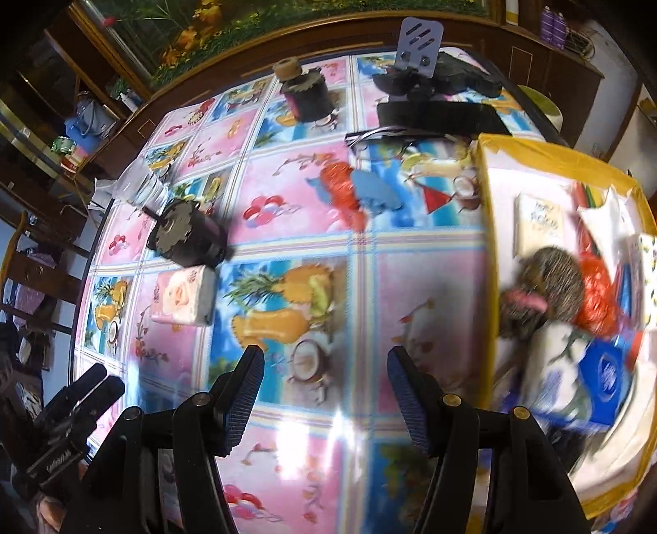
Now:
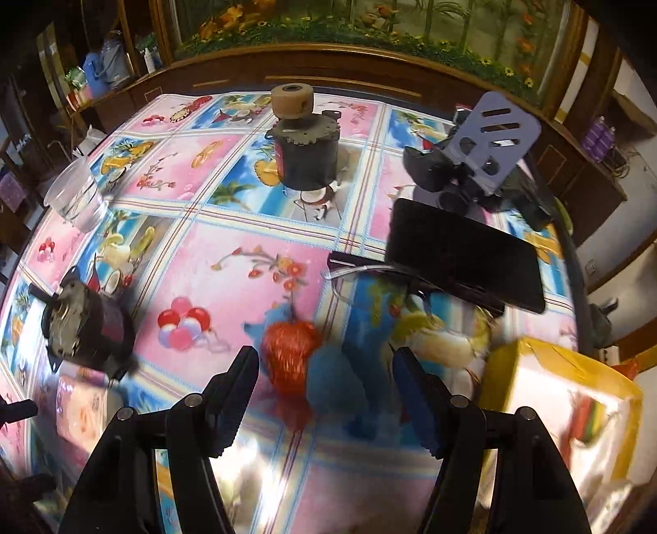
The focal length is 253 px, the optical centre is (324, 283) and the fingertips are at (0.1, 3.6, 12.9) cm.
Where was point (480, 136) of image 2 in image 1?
[411, 46]
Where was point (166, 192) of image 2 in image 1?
[217, 158]
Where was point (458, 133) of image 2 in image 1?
[398, 52]
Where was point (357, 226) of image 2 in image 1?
[358, 125]
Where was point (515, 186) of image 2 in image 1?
[458, 71]
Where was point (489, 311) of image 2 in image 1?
[461, 140]
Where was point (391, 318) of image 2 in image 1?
[397, 160]
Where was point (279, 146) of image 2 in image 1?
[291, 98]
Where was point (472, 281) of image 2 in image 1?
[444, 129]
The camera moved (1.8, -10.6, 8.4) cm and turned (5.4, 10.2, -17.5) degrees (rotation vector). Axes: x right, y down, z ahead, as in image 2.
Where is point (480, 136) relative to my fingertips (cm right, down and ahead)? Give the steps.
In image 1: (411, 46)
Lens distortion: too large to triangulate
Depth ~ 15.1 cm
Right of the camera ~ 12.8 cm
Down from the camera ~ -12.1 cm
From the fingertips = (right, down, depth) - fingertips = (12.8, -12.1, 15.1) - (0.1, 3.6, 12.9) = (12.7, -15.7, 2.2) cm
Between the fingers? no
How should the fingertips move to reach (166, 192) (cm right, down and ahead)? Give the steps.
In image 1: (217, 158)
Lens distortion: too large to triangulate
Depth ~ 22.5 cm
Right of the camera ~ -17.3 cm
Down from the camera ~ -10.0 cm
From the fingertips = (right, down, depth) - fingertips = (-17.3, -10.0, 22.5) - (0.1, 3.6, 12.9) = (-17.4, -13.6, 9.6) cm
Between the fingers? no
